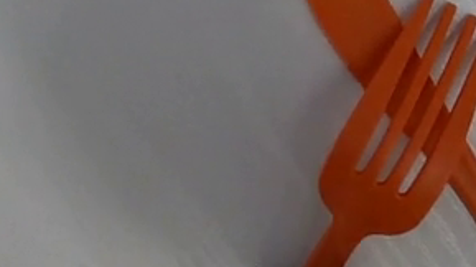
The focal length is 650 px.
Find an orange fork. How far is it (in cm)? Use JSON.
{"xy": [364, 198], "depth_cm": 14.0}
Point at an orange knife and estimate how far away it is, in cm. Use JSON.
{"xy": [358, 17], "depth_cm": 13.0}
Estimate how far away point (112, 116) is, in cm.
14.5
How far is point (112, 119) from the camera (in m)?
0.145
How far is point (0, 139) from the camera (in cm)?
14.9
